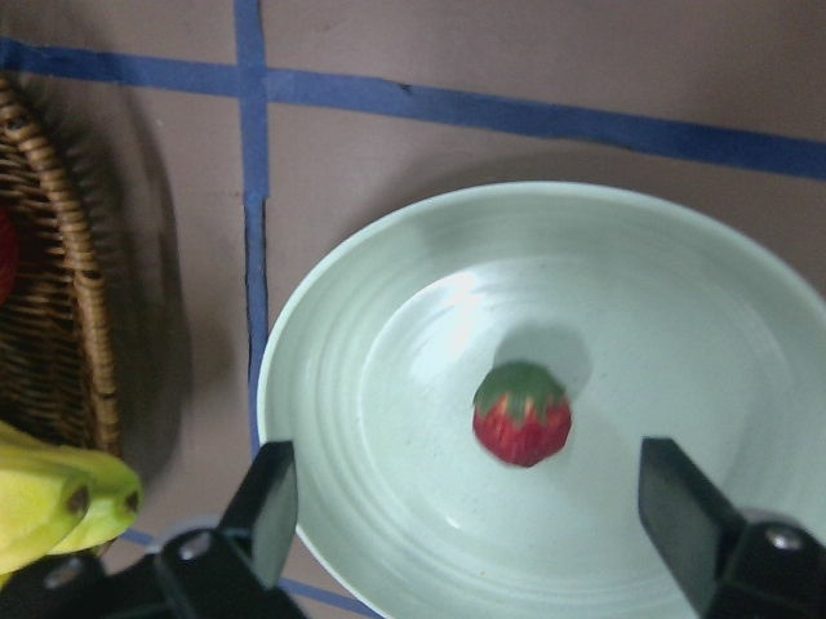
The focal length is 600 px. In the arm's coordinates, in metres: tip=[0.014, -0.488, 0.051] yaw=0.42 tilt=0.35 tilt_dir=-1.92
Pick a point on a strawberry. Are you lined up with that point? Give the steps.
Strawberry: pixel (520, 402)
Spot straight below the gripper: (497, 357)
Gap right in the image: about 0.009 m
Gap up in the image: about -0.009 m
Image right, in the arm's axes = (cos(yaw), sin(yaw)) = (cos(0.42), sin(0.42)) = (0.913, 0.408)
Image up, in the arm's axes = (-sin(yaw), cos(yaw)) = (-0.408, 0.913)
Move = gap right * image right + gap up * image up = 0.009 * (0.913, 0.408) + (-0.009) * (-0.408, 0.913) = (0.012, -0.005) m
Target = tip + move = (0.014, -0.488) + (0.012, -0.005) = (0.026, -0.493) m
Distance to move = sqrt(0.012^2 + (-0.005)^2) = 0.013 m
Lined up (within 0.02 m)? 0.013 < 0.02, so yes
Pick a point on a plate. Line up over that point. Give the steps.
Plate: pixel (678, 332)
Spot straight below the gripper: (497, 357)
Gap right in the image: about 0.054 m
Gap up in the image: about 0.016 m
Image right, in the arm's axes = (cos(yaw), sin(yaw)) = (cos(0.42), sin(0.42)) = (0.913, 0.408)
Image up, in the arm's axes = (-sin(yaw), cos(yaw)) = (-0.408, 0.913)
Move = gap right * image right + gap up * image up = 0.054 * (0.913, 0.408) + 0.016 * (-0.408, 0.913) = (0.043, 0.037) m
Target = tip + move = (0.014, -0.488) + (0.043, 0.037) = (0.057, -0.451) m
Distance to move = sqrt(0.043^2 + 0.037^2) = 0.057 m
Lined up to begin with (within 0.02 m)? 0.057 >= 0.02, so no
